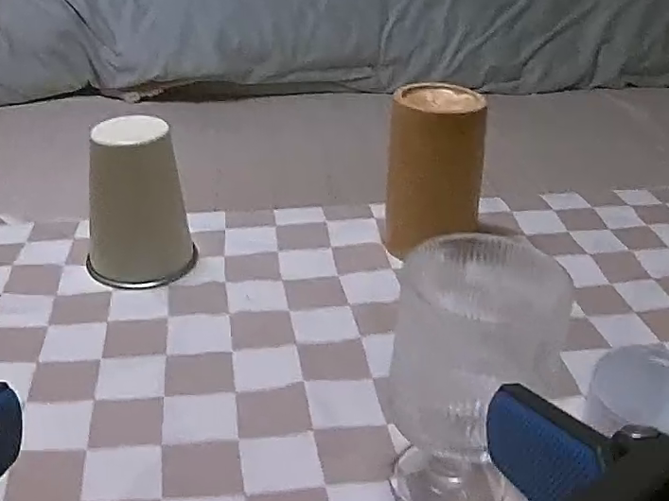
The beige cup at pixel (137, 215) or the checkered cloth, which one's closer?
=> The checkered cloth
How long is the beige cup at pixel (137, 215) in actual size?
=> 122 millimeters
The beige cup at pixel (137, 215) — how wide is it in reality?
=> 67 millimeters
